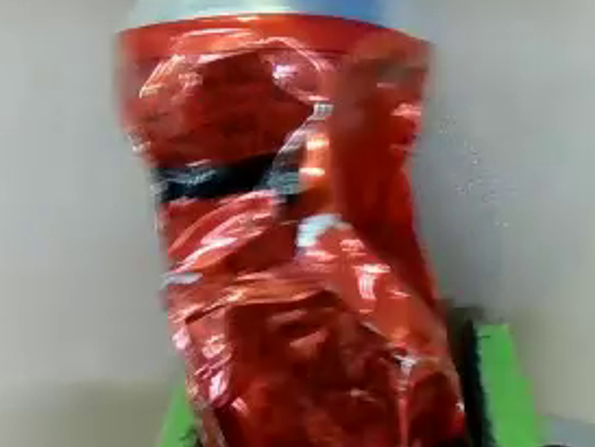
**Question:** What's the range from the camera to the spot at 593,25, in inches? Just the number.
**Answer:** 5.6

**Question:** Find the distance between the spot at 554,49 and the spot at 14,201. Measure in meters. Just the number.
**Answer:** 0.108

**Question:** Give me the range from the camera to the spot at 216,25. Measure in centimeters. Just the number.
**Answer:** 10.9

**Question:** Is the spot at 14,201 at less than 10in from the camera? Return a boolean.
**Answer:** true

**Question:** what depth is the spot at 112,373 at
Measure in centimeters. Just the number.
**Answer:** 15.3

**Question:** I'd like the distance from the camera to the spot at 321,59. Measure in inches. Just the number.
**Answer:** 4.4

